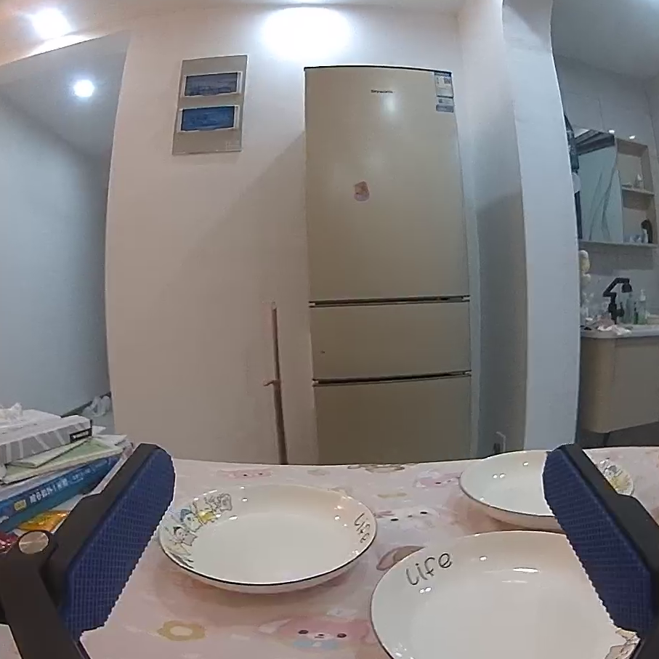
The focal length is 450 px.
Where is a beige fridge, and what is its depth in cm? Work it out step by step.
Pixel: (386, 195)
Endpoints: (310, 266), (468, 261)
Size in the image = √((468 - 310)² + (266 - 261)²) = 158 px
Real size ≈ 51.9 cm
Depth = focal length × real size / size in the image = 450 × 51.9 / 158 = 147.8 cm
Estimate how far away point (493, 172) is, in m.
1.772
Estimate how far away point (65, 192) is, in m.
3.058
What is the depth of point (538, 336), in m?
1.559
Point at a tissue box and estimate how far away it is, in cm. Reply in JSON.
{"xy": [10, 438], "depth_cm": 42.0}
